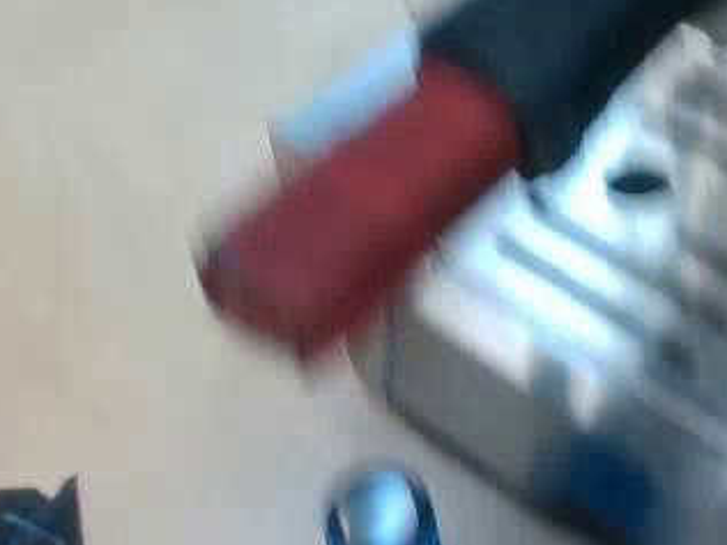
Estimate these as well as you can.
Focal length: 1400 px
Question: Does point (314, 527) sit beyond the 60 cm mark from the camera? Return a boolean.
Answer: false

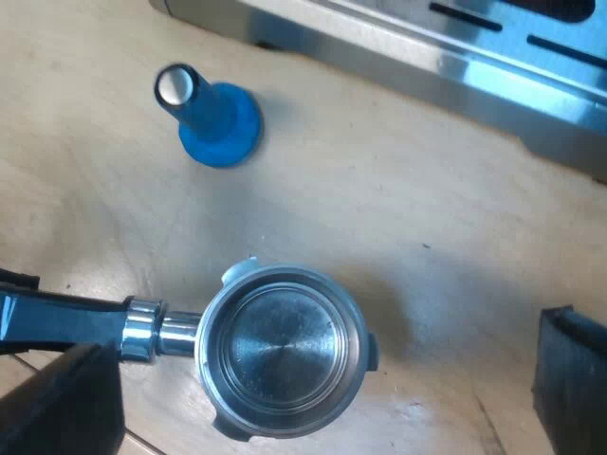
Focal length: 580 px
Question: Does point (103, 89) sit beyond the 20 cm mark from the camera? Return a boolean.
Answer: true

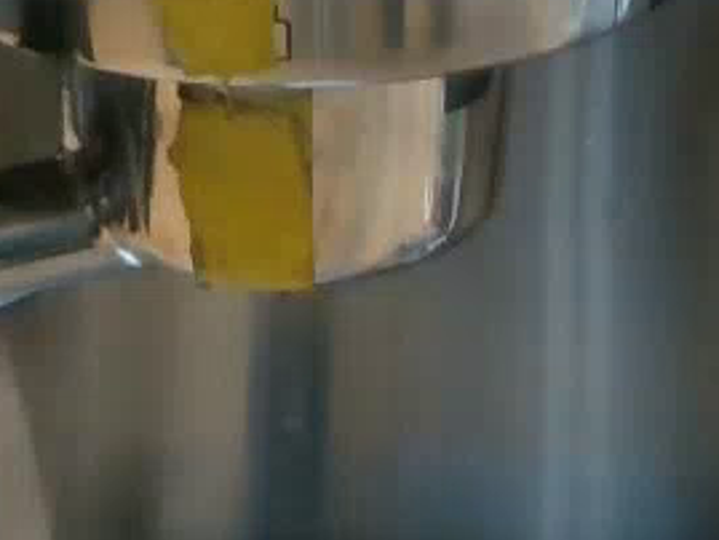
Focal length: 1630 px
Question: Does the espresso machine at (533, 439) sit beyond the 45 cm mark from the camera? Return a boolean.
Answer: false

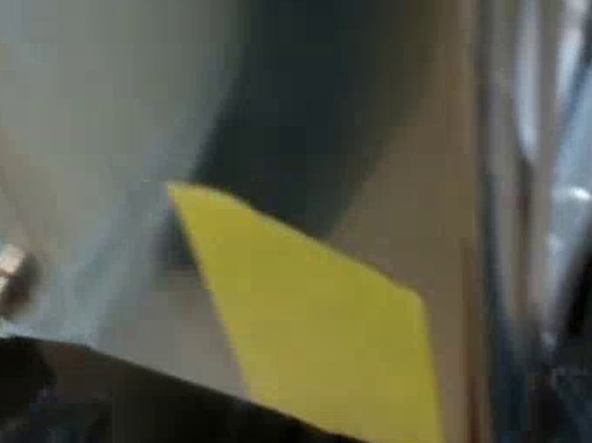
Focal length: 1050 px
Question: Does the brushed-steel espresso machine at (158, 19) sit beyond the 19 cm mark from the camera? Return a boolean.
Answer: false

